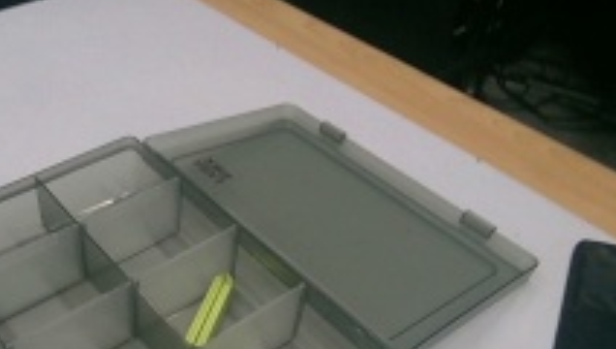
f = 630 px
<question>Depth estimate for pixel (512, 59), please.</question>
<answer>Depth: 198.1 centimetres.</answer>
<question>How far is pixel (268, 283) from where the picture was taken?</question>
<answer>Around 32.4 centimetres.</answer>
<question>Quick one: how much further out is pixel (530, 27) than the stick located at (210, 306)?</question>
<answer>Just about 170.2 centimetres.</answer>
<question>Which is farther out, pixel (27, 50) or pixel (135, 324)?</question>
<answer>My answer is pixel (27, 50).</answer>
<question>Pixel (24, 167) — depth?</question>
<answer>39.3 centimetres from the camera.</answer>
